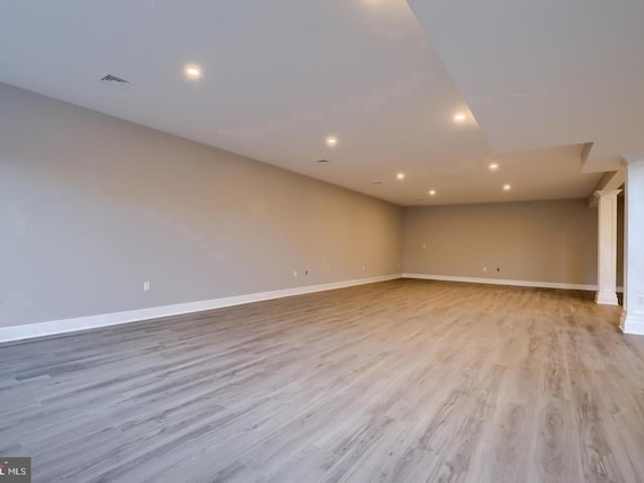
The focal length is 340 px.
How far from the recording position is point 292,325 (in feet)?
15.1

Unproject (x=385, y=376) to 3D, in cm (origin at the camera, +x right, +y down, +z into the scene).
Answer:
(53, 113, 287)

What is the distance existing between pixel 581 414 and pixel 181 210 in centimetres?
500

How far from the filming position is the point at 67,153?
3.95 m

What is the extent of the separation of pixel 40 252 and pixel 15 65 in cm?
189

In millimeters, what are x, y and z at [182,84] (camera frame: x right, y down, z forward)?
(-1400, -1577, 3404)

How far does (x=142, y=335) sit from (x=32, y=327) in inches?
44.7

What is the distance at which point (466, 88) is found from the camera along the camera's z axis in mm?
2769

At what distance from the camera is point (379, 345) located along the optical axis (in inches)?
148

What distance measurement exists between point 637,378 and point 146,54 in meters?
5.03

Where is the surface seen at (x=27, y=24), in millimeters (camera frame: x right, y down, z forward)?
(-2220, -1637, 2531)

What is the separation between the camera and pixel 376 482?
1.55 metres

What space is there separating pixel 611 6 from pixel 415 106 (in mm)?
2100

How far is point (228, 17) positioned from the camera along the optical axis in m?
2.38

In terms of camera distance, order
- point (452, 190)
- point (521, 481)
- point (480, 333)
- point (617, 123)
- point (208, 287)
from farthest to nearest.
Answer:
point (452, 190)
point (208, 287)
point (480, 333)
point (617, 123)
point (521, 481)

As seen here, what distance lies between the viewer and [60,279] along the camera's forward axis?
3886 mm

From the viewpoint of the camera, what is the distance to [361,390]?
8.42 ft

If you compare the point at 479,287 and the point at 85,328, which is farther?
the point at 479,287

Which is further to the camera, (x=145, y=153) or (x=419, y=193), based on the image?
(x=419, y=193)

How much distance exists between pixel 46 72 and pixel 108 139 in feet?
3.62

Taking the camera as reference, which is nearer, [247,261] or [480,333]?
[480,333]

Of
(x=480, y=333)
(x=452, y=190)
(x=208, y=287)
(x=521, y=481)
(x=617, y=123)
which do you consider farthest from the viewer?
(x=452, y=190)

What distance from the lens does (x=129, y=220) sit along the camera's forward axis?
4.50 metres
